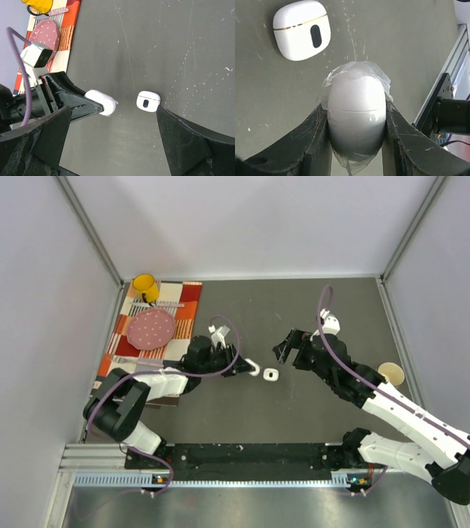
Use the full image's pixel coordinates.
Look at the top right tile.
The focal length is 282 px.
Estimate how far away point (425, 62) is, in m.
0.497
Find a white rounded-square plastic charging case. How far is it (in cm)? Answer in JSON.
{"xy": [301, 29], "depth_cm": 21.5}
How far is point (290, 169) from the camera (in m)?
0.062
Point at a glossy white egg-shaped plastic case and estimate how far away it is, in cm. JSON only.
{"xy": [353, 100], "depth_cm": 11.1}
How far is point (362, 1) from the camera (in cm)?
32.6
